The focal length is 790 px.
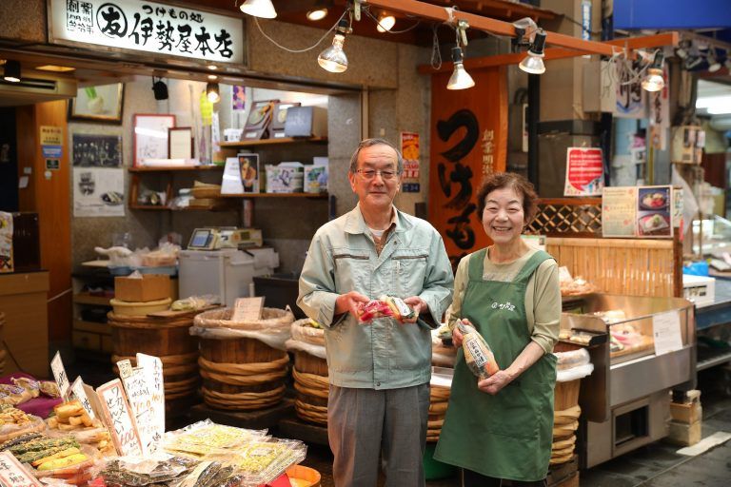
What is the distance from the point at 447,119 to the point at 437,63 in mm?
559

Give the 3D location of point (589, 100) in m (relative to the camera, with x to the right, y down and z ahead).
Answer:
(2.18, -1.39, 7.68)

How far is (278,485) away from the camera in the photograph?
9.46 feet

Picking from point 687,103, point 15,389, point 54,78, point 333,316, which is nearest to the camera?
point 333,316

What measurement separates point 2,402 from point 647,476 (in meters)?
4.15

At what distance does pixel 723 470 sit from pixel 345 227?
3.82 metres

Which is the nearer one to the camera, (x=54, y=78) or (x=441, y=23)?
(x=441, y=23)

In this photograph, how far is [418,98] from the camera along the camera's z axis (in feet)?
25.4

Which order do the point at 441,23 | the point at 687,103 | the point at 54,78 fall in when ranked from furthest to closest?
the point at 687,103 > the point at 54,78 > the point at 441,23

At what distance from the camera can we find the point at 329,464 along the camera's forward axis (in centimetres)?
539

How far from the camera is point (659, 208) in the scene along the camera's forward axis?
620cm

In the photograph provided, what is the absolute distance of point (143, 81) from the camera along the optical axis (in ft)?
35.2

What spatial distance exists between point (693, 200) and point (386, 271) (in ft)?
23.6

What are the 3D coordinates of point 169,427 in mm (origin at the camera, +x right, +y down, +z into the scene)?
(-1504, 1416, 6062)

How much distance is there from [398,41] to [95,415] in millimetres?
5170

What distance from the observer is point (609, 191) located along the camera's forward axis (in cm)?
644

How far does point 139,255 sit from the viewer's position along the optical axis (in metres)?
9.18

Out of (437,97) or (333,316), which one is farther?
(437,97)

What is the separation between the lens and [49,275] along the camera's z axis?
31.2 ft

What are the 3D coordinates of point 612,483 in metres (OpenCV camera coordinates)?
(1.66, 1.61, 5.30)

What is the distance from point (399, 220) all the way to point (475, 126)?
163 inches

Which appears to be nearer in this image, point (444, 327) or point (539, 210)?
point (444, 327)

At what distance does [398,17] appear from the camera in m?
6.90
